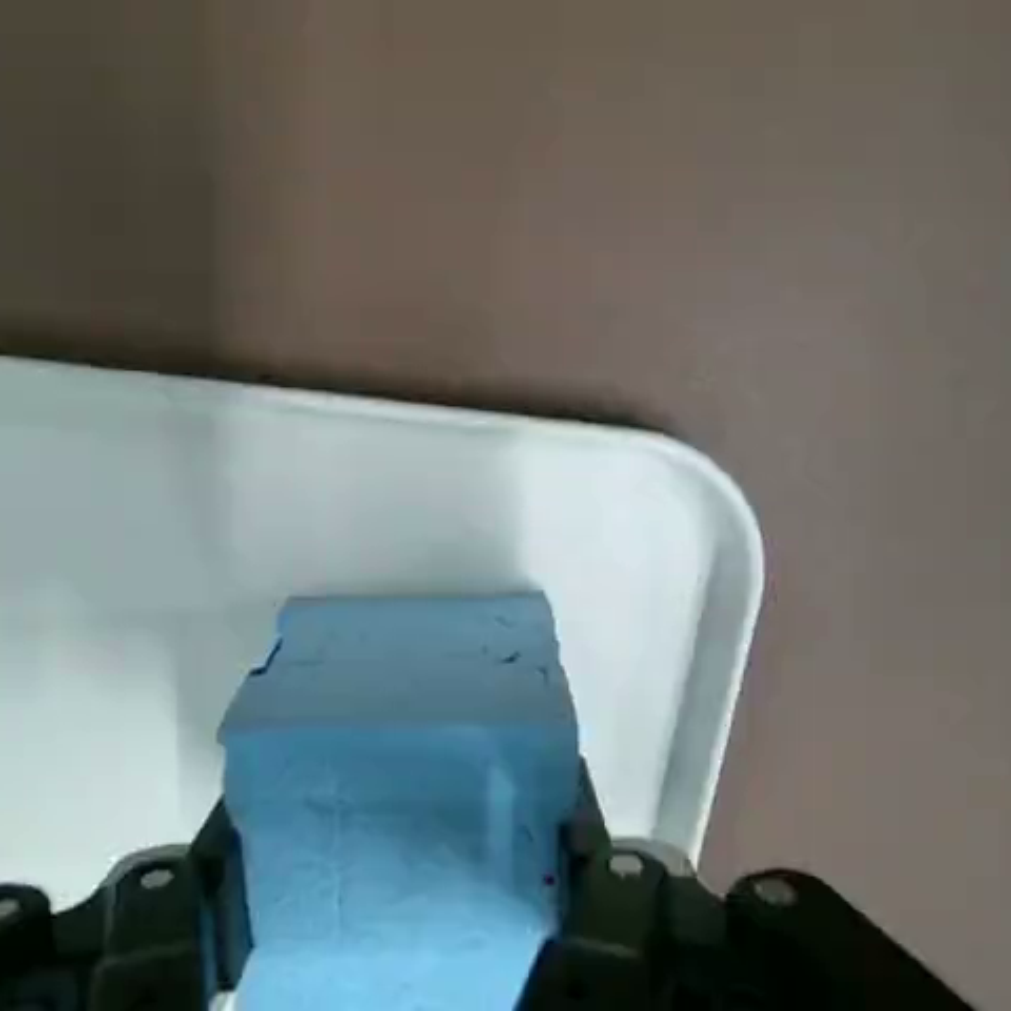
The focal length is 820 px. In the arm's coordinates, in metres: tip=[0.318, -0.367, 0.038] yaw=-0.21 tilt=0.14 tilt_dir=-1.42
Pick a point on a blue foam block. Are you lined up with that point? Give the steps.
Blue foam block: pixel (405, 727)
Spot straight below the gripper: (419, 794)
Offset right in the picture: about -0.002 m
Offset up in the picture: about 0.026 m
Picture right, in the arm's axes = (cos(yaw), sin(yaw)) = (cos(-0.21), sin(-0.21)) = (0.978, -0.208)
Picture up, in the arm's axes = (-sin(yaw), cos(yaw)) = (0.208, 0.978)
Move = offset right * picture right + offset up * picture up = -0.002 * (0.978, -0.208) + 0.026 * (0.208, 0.978) = (0.003, 0.026) m
New position = tip + move = (0.318, -0.367) + (0.003, 0.026) = (0.321, -0.341) m
Distance to move = sqrt(0.003^2 + 0.026^2) = 0.026 m
Lined up (within 0.02 m)? 0.026 >= 0.02, so no
